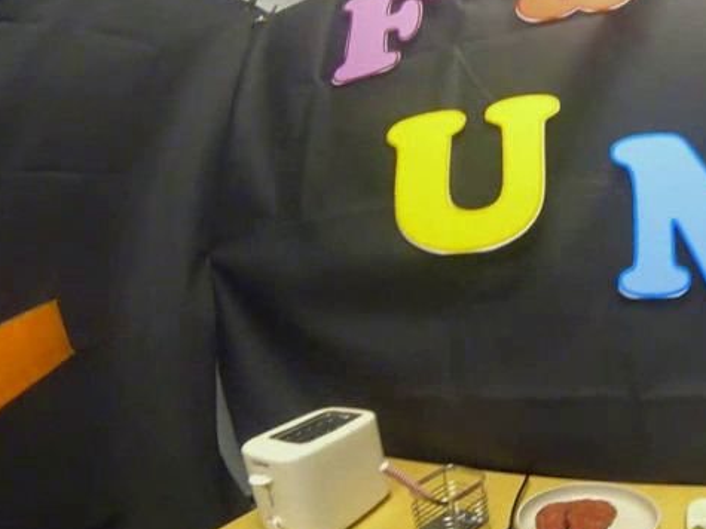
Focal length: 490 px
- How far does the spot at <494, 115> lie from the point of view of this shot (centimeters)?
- 80.1 cm.
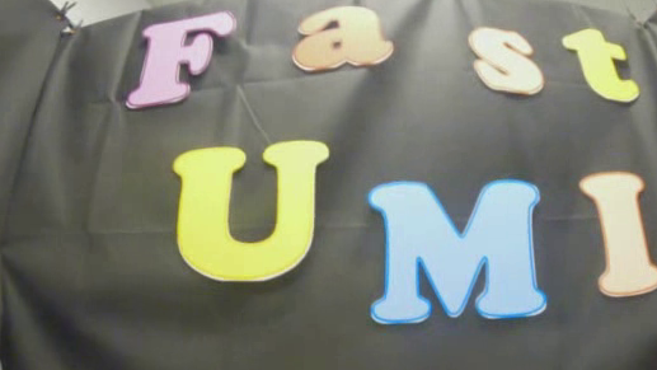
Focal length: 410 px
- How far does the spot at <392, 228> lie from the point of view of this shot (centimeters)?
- 84.0 cm.
